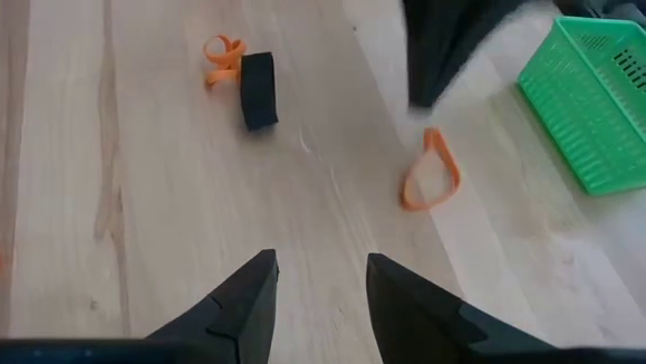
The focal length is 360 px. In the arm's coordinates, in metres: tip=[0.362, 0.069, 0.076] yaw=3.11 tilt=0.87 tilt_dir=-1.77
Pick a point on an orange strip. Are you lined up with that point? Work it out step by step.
Orange strip: pixel (434, 141)
Where the gripper would land if lowered straight down: (278, 317)
Error right in the image ≈ 0.117 m
Error up in the image ≈ 0.135 m
Image right, in the arm's axes = (cos(yaw), sin(yaw)) = (cos(3.11), sin(3.11)) = (-1.000, 0.032)
Image up, in the arm's axes = (-sin(yaw), cos(yaw)) = (-0.032, -1.000)
Move = error right × image right + error up × image up = 0.117 × (-1.000, 0.032) + 0.135 × (-0.032, -1.000) = (-0.121, -0.131) m
Goal = tip + move = (0.362, 0.069) + (-0.121, -0.131) = (0.241, -0.062) m
Distance to move = √((-0.121)² + (-0.131)²) = 0.178 m
Lined up (within 0.02 m)? 0.178 ≥ 0.02, so no
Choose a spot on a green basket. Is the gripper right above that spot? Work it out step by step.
Green basket: pixel (582, 76)
Where the gripper would land if lowered straight down: (278, 317)
Error right in the image ≈ 0.225 m
Error up in the image ≈ 0.182 m
Image right, in the arm's axes = (cos(yaw), sin(yaw)) = (cos(3.11), sin(3.11)) = (-1.000, 0.032)
Image up, in the arm's axes = (-sin(yaw), cos(yaw)) = (-0.032, -1.000)
Move = error right × image right + error up × image up = 0.225 × (-1.000, 0.032) + 0.182 × (-0.032, -1.000) = (-0.231, -0.175) m
Goal = tip + move = (0.362, 0.069) + (-0.231, -0.175) = (0.131, -0.106) m
Distance to move = √((-0.231)² + (-0.175)²) = 0.290 m
Lined up (within 0.02 m)? 0.290 ≥ 0.02, so no
